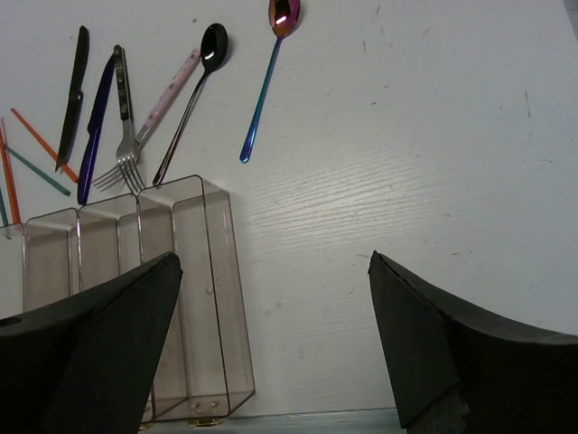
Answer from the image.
How far in front of the tool tip does the pink handle sit along the tool axis, ignoring sideways offset?
Close to 13.2 inches.
Relative to the gripper, how far over to the left or right is the pink handle?
It's 5.1 inches to the left.
How much approach distance remains between the fingertips and the iridescent purple spoon near [282, 20]?
13.7 inches along the approach axis.
sideways move needed to align with the black spoon near [215, 40]?
3.3 inches to the left, approximately.
Distance of the black spoon near [215, 40] from the lens?
It's about 16.3 inches away.
